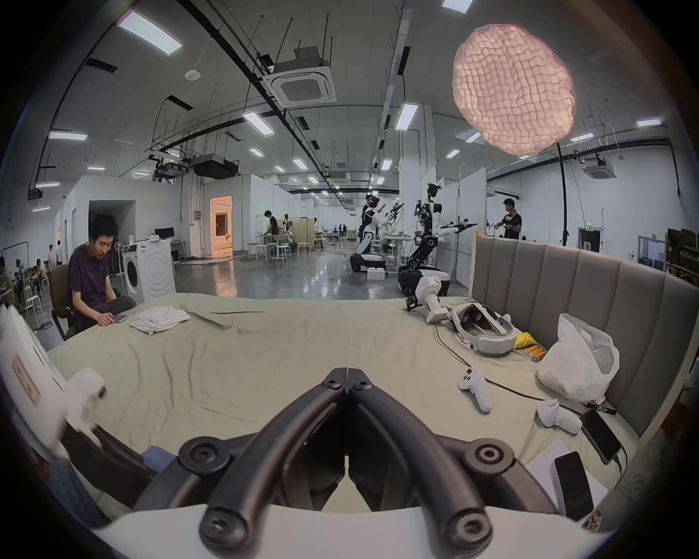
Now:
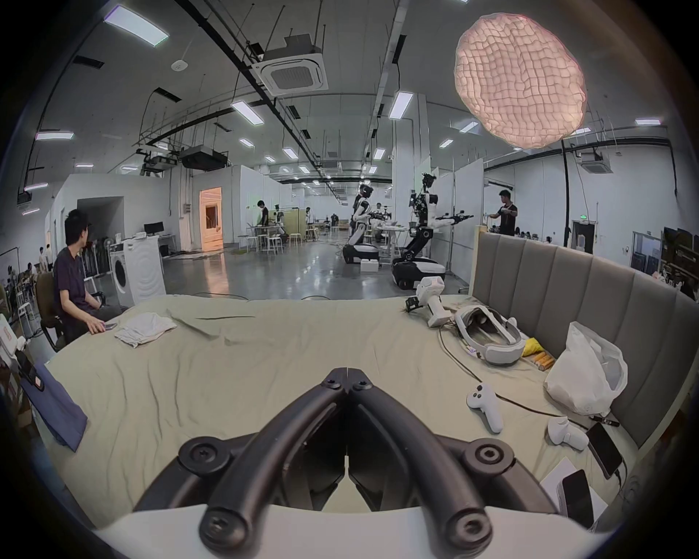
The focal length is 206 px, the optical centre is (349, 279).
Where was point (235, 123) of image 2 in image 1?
[245, 133]
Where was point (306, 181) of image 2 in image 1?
[315, 191]
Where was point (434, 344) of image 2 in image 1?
[430, 338]
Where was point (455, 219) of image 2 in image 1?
[460, 228]
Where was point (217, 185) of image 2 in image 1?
[228, 193]
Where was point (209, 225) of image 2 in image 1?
[218, 232]
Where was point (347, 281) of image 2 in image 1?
[353, 289]
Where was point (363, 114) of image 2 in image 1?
[371, 125]
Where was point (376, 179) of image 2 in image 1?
[384, 189]
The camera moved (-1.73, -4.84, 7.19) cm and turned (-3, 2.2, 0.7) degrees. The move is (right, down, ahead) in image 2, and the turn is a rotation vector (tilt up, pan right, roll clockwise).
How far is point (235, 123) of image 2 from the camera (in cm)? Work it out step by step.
Match in image 1: (245, 133)
Lens distortion: too large to triangulate
Depth by eye ≈ 474.6 cm
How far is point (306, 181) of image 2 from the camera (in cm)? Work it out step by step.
Match in image 1: (315, 191)
Lens distortion: too large to triangulate
Depth by eye ≈ 659.6 cm
